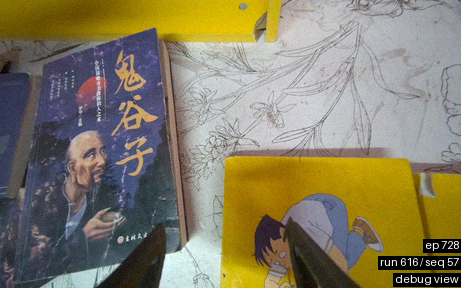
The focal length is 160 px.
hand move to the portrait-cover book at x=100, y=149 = Left 124 millimeters; up 7 millimeters; forward 81 millimeters.
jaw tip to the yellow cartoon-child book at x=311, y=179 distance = 86 millimeters.
